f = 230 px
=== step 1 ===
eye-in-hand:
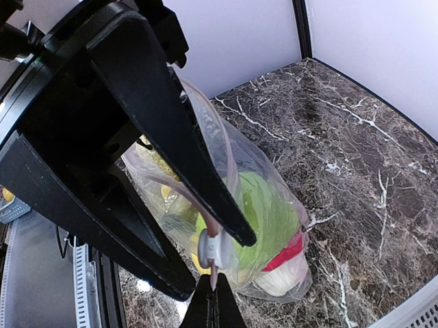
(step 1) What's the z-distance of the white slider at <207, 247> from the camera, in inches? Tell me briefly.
3.4 inches.

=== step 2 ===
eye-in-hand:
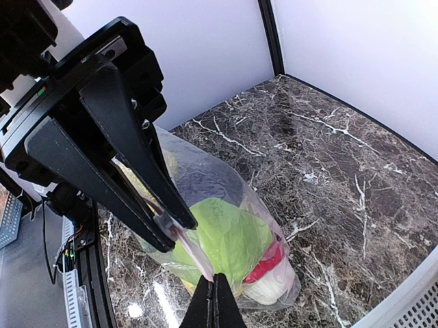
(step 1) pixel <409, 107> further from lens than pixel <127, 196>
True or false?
True.

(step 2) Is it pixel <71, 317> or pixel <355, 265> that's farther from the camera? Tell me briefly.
Pixel <71, 317>, by depth.

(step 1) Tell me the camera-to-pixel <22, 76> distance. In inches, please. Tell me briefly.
Close to 2.4 inches.

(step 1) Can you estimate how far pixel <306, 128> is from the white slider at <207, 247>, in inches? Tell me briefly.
Just about 18.4 inches.

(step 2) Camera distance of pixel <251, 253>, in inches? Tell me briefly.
Approximately 6.1 inches.

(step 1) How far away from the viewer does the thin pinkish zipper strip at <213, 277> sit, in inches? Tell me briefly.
It's roughly 3.3 inches from the lens.

